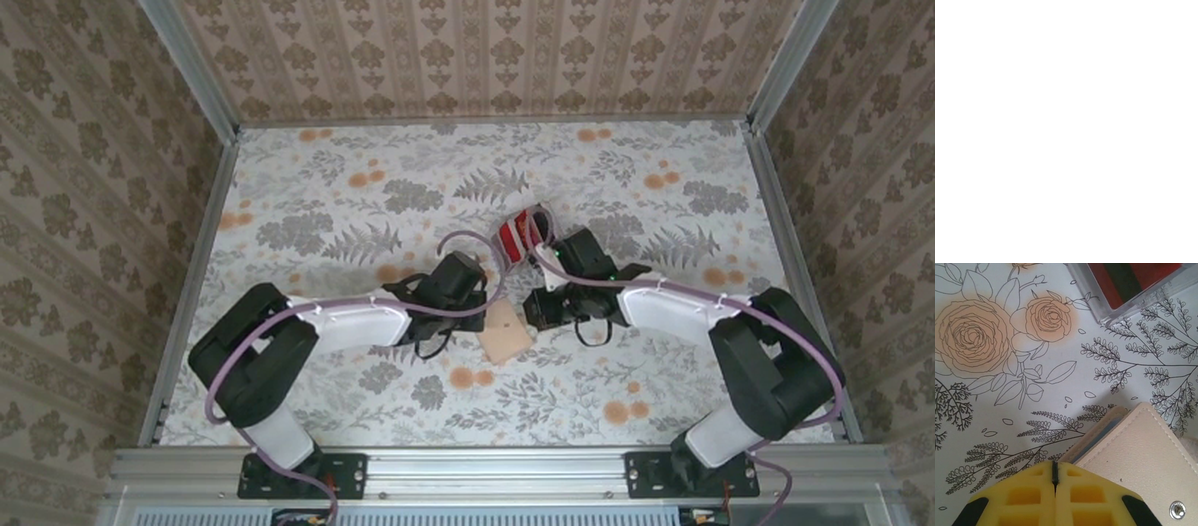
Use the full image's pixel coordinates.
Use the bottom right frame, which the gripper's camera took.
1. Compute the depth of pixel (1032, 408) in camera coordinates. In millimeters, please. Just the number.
111
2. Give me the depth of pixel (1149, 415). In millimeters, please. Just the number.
111
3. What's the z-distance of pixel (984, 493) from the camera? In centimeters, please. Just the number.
6.5
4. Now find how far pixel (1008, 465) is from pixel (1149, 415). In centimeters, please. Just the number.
7.5
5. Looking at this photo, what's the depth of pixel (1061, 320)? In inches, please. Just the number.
4.8
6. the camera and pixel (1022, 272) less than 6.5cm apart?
No.
